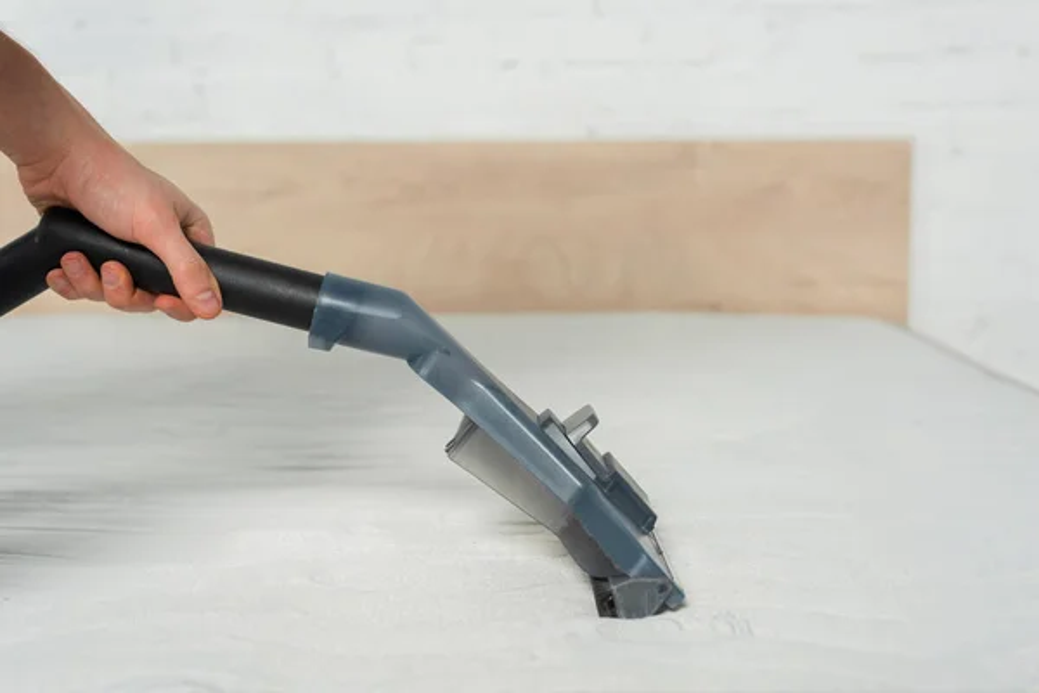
(1) How long would a straight line from the grey vacuum nozzle at <518, 447> to pixel <9, 531> be in inches?
Solution: 14.2 inches
(2) I'd like the distance from the camera to the grey vacuum nozzle. Report lengths in inches.
Solution: 42.0 inches
(3) how far apart pixel <96, 553> and pixel <724, 577>
Report lengths in inches.
Solution: 16.4 inches
(4) From the camera's point of view, is pixel <361, 546> more than 30 inches away? True or false?
Solution: true
(5) Pixel <96, 553> — depth in inches?
Solution: 43.4 inches
(6) Compute the depth of pixel <9, 531> in camera coordinates. Report lengths in inches.
Solution: 44.8 inches
(7) How much distance separates the camera from pixel <724, 577> in inches?
Solution: 42.0 inches
